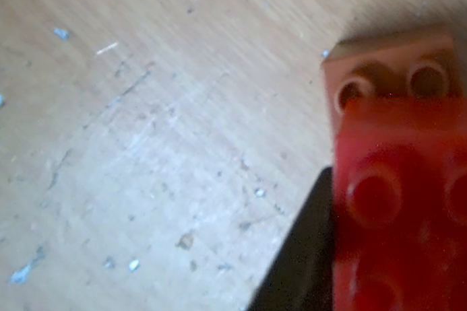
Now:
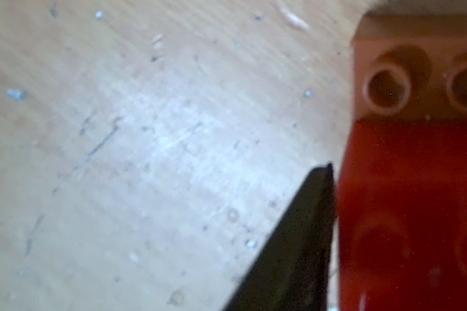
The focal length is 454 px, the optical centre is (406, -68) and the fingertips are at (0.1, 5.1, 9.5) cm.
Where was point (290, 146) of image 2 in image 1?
[305, 101]
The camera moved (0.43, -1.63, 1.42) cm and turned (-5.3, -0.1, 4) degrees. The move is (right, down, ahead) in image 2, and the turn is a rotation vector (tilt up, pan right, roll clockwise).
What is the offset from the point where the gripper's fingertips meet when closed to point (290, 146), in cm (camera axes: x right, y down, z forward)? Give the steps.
Match in image 1: (305, 101)
Lens distortion: small
With the camera's turn undone = (305, 101) rotated by (5.3, 0.1, -4) degrees = (319, 61)
Parallax in y = 61 - 146 = -85 px
Pixels from centre = 61 - (-68) = 129 px
Depth = (focal length * move down - pixels from centre * move ahead) / parallax = (454 * (-1.63) - 129 * 1.42) / (-85) = (-740.02 - 183.18) / (-85) = -923.2 / (-85) = 10.9 cm
Right of the camera ~ -2.8 cm
Down from the camera ~ 4.8 cm
Offset = (right, down, depth) - fingertips = (-2.8, 4.8, 10.9) - (0.1, 5.1, 9.5) = (-2.9, -0.3, 1.4) cm
Between the fingers? maybe
